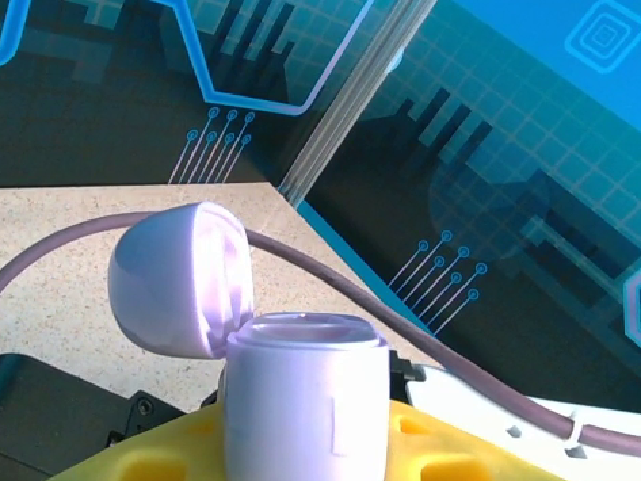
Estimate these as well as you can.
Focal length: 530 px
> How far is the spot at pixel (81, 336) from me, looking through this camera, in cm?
48.2 centimeters
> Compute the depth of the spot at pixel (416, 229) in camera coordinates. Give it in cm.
87.0 centimeters
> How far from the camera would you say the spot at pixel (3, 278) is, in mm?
226 millimeters
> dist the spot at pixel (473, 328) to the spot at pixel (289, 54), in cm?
49.6 centimeters
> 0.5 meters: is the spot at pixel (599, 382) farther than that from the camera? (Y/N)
Y
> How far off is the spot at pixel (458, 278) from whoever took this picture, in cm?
83.7 centimeters
